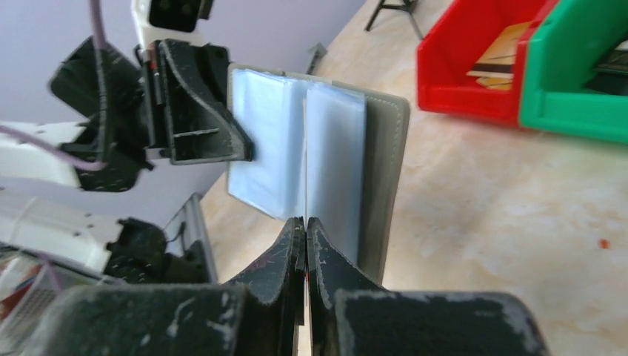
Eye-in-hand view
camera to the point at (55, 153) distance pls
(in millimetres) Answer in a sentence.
Seen from the camera, the point at (55, 153) lies at a depth of 323 millimetres.

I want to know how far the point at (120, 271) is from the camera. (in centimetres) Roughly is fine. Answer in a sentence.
Relative to the camera, the point at (120, 271) sits at a depth of 45 centimetres.

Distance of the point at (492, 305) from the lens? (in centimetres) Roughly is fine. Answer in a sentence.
The z-distance from the camera to the point at (492, 305) is 3 centimetres.

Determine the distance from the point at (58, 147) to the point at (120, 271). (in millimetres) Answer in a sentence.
The point at (120, 271) lies at a distance from the point at (58, 147) of about 203 millimetres.

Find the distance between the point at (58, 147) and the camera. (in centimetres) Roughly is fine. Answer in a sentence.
The point at (58, 147) appears at a camera distance of 33 centimetres.

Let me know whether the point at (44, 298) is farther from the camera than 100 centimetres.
nope

